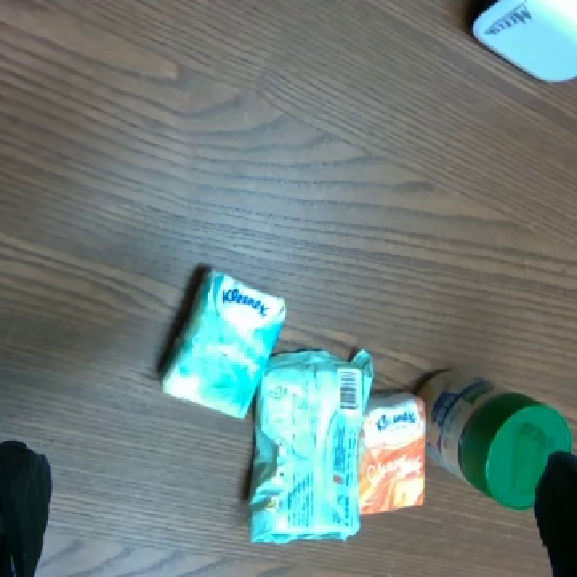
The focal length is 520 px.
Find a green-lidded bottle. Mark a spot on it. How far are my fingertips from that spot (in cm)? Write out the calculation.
Where the fingertips would meet: pixel (281, 473), depth ~ 9.5 cm
Green-lidded bottle: pixel (497, 433), depth ~ 30.0 cm
Ahead = object depth - fingertip depth = 30.0 - 9.5 = 20.5 cm
Right of the fingertips ~ 12.3 cm
Down from the fingertips ~ 5.0 cm
Straight-line distance = sqrt(ahead**2 + right**2 + down**2) = sqrt(20.5**2 + 12.3**2 + 5.0**2) = 24.4 cm
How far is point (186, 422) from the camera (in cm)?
32.3
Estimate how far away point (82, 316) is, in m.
0.296
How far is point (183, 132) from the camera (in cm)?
30.4
